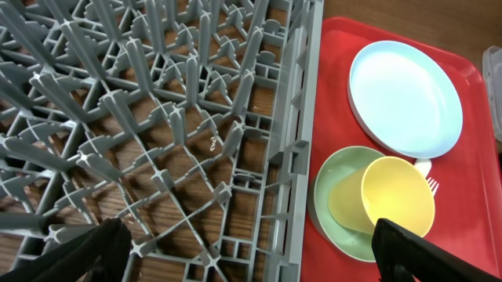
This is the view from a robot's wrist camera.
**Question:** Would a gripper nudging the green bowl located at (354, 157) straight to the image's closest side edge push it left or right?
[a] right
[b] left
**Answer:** [a] right

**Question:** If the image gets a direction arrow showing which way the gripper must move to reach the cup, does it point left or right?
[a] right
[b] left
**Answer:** [a] right

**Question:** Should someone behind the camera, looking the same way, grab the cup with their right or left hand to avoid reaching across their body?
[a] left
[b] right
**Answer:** [b] right

